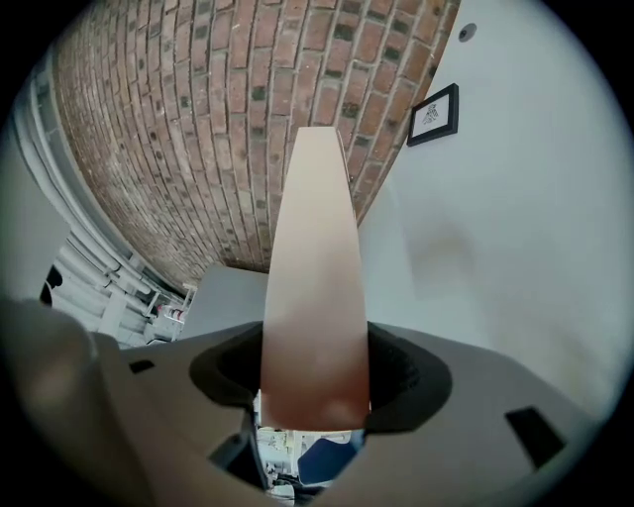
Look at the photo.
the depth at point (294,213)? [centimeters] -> 10.5
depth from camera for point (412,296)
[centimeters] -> 27.1
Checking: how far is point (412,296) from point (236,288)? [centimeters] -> 79.6
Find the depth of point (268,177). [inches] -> 18.0
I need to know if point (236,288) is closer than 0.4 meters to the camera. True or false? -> False
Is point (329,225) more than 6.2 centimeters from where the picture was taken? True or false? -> True
